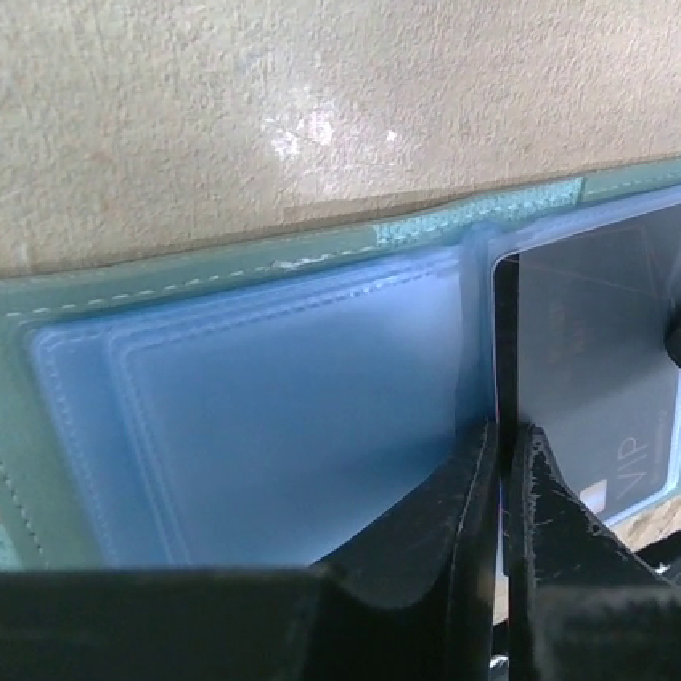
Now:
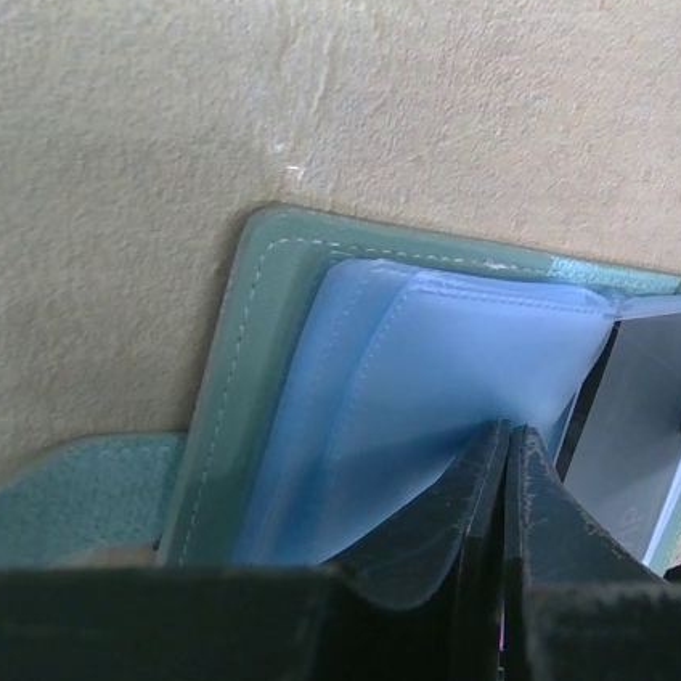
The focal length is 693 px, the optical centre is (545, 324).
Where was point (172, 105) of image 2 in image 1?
out of view
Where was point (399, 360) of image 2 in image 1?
[167, 391]
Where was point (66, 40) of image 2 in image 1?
out of view
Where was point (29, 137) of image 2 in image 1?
out of view
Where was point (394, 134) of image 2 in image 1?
[45, 131]
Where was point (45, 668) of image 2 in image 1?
on the gripper
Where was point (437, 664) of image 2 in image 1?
on the gripper
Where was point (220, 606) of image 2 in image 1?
on the gripper
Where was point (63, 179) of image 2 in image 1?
out of view
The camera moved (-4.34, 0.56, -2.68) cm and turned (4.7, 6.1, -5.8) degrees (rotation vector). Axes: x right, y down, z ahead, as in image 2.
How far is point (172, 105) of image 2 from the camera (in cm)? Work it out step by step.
In image 1: out of view, so can't triangulate
Depth by eye ≈ 8.5 cm
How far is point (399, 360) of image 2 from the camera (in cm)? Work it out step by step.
In image 1: (167, 391)
Lens distortion: small
Without the rotation = (167, 391) rotated by (-4.7, -6.1, 5.8) degrees = (52, 410)
Shift in x = 52 - 399 = -347 px
Pixels from centre = 52 - 545 = -493 px
Depth = (focal length × move right - pixels from centre × move ahead) / shift = (693 × (-4.34) - (-493) × (-2.68)) / (-347) = (-3007.62 - 1321.24) / (-347) = -4328.86 / (-347) = 12.5 cm
